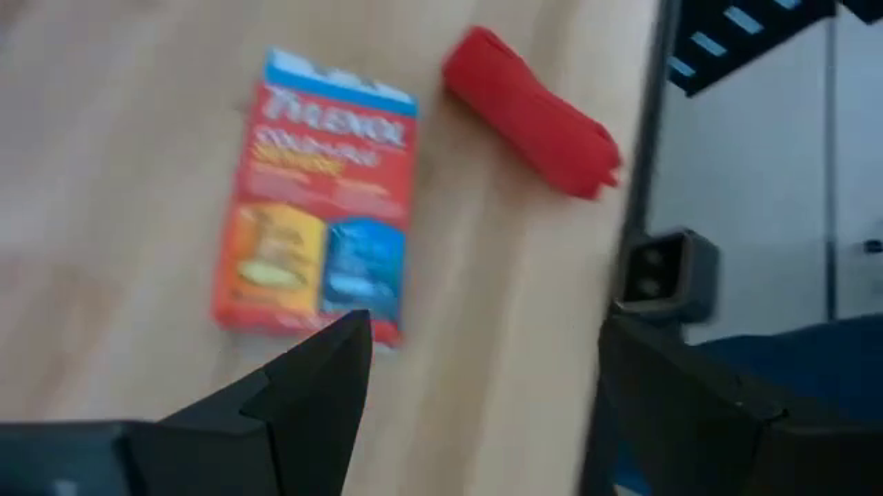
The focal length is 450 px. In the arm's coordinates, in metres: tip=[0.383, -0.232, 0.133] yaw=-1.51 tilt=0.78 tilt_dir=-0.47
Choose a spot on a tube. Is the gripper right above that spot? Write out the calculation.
Tube: pixel (531, 113)
Spot straight below the gripper: (347, 361)
Gap right in the image ≈ 0.080 m
Gap up in the image ≈ 0.132 m
Image right, in the arm's axes = (cos(yaw), sin(yaw)) = (cos(-1.51), sin(-1.51)) = (0.061, -0.998)
Image up, in the arm's axes = (-sin(yaw), cos(yaw)) = (0.998, 0.061)
Move = gap right × image right + gap up × image up = 0.080 × (0.061, -0.998) + 0.132 × (0.998, 0.061) = (0.137, -0.072) m
New position = tip + move = (0.383, -0.232) + (0.137, -0.072) = (0.520, -0.304) m
Length of the move = √(0.137² + (-0.072)²) = 0.155 m
Lined up (within 0.02 m)? 0.155 ≥ 0.02, so no
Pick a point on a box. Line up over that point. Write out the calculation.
Box: pixel (320, 226)
Spot straight below the gripper: (347, 361)
Gap right in the image ≈ -0.024 m
Gap up in the image ≈ 0.058 m
Image right, in the arm's axes = (cos(yaw), sin(yaw)) = (cos(-1.51), sin(-1.51)) = (0.061, -0.998)
Image up, in the arm's axes = (-sin(yaw), cos(yaw)) = (0.998, 0.061)
Move = gap right × image right + gap up × image up = -0.024 × (0.061, -0.998) + 0.058 × (0.998, 0.061) = (0.056, 0.027) m
New position = tip + move = (0.383, -0.232) + (0.056, 0.027) = (0.439, -0.205) m
Length of the move = √(0.056² + 0.027²) = 0.062 m
Already lined up (within 0.02 m)? 0.062 ≥ 0.02, so no
